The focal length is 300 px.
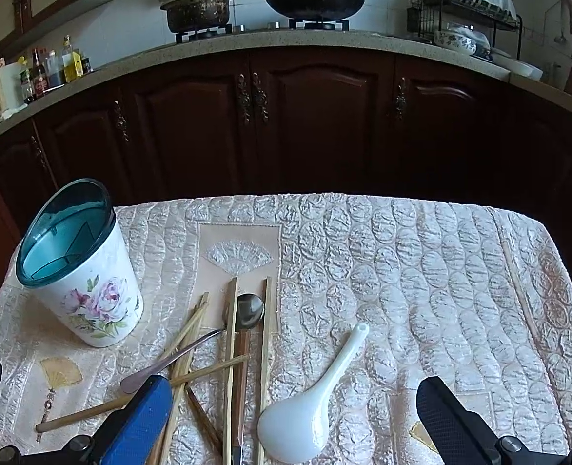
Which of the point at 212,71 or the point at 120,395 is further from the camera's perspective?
the point at 212,71

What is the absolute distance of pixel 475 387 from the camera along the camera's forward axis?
0.665ft

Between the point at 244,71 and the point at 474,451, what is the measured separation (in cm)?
87.8

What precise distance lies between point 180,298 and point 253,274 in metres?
0.085

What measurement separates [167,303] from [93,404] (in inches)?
5.34

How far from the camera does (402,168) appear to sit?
0.909 meters

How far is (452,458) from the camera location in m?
0.060

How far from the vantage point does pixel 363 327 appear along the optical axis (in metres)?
0.262

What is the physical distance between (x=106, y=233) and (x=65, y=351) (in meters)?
0.161

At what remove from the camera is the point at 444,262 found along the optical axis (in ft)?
1.022

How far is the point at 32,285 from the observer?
187 mm

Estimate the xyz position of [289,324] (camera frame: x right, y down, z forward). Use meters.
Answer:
(0.004, 0.087, 0.276)

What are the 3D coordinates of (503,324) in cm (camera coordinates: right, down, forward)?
(23.7, 8.6, 25.2)

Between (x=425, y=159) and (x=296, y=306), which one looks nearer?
(x=296, y=306)

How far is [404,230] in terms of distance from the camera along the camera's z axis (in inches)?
13.03

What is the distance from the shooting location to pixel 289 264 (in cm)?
33.0

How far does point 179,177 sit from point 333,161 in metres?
0.494

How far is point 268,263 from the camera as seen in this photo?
333 millimetres

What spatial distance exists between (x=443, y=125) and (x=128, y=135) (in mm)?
975

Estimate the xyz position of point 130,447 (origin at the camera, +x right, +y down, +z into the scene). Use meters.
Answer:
(-0.047, 0.060, 0.063)

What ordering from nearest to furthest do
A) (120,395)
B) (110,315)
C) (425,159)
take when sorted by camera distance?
(120,395) < (110,315) < (425,159)

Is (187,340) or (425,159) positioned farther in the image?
(425,159)

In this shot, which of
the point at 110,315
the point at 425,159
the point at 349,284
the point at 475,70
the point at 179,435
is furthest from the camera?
the point at 425,159
